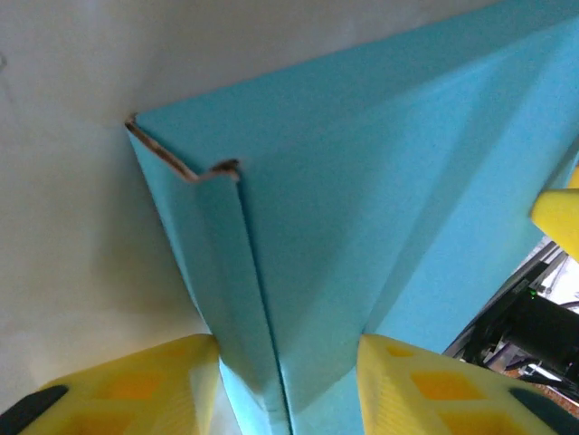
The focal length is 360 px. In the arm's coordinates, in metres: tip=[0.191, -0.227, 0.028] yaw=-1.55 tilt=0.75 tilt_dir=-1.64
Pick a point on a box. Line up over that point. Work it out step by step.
Box: at (270, 272)
Where the gripper would land: (286, 350)
Offset right in the image ≈ -0.013 m
Offset up in the image ≈ 0.038 m
Image right, in the arm's axes = (cos(yaw), sin(yaw)) = (cos(-1.55), sin(-1.55)) = (0.021, -1.000)
Image up, in the arm's axes = (-sin(yaw), cos(yaw)) = (1.000, 0.021)
Move = offset right × image right + offset up × image up = -0.013 × (0.021, -1.000) + 0.038 × (1.000, 0.021) = (0.038, 0.014) m
New position = tip + move = (0.191, -0.227) + (0.038, 0.014) = (0.229, -0.213) m
Length of the move = √(0.038² + 0.014²) = 0.040 m
Lined up already (within 0.02 m)? 0.040 ≥ 0.02, so no
